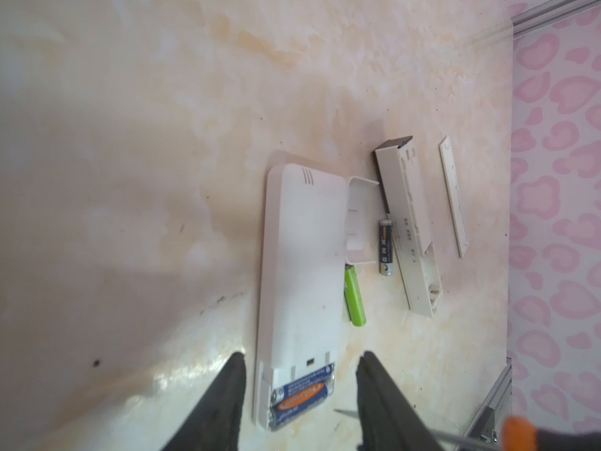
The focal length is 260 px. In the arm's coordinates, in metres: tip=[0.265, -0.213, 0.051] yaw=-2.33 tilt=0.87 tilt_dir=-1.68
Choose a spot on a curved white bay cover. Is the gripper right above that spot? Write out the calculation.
Curved white bay cover: pixel (362, 215)
Going straight down, the gripper lands at: (234, 330)
Gap right in the image ≈ 0.104 m
Gap up in the image ≈ 0.055 m
Image right, in the arm's axes = (cos(yaw), sin(yaw)) = (cos(-2.33), sin(-2.33)) = (-0.688, -0.725)
Image up, in the arm's axes = (-sin(yaw), cos(yaw)) = (0.725, -0.688)
Move = gap right * image right + gap up * image up = 0.104 * (-0.688, -0.725) + 0.055 * (0.725, -0.688) = (-0.032, -0.113) m
Goal = tip + move = (0.265, -0.213) + (-0.032, -0.113) = (0.233, -0.326) m
Length of the move = sqrt((-0.032)^2 + (-0.113)^2) = 0.117 m
Lined up (within 0.02 m)? 0.117 >= 0.02, so no
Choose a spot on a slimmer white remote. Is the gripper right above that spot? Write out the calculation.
Slimmer white remote: pixel (408, 227)
Going straight down, the gripper lands at: (234, 330)
Gap right in the image ≈ 0.143 m
Gap up in the image ≈ 0.046 m
Image right, in the arm's axes = (cos(yaw), sin(yaw)) = (cos(-2.33), sin(-2.33)) = (-0.688, -0.725)
Image up, in the arm's axes = (-sin(yaw), cos(yaw)) = (0.725, -0.688)
Move = gap right * image right + gap up * image up = 0.143 * (-0.688, -0.725) + 0.046 * (0.725, -0.688) = (-0.065, -0.135) m
Goal = tip + move = (0.265, -0.213) + (-0.065, -0.135) = (0.200, -0.348) m
Length of the move = sqrt((-0.065)^2 + (-0.135)^2) = 0.150 m
Lined up (within 0.02 m)? 0.150 >= 0.02, so no
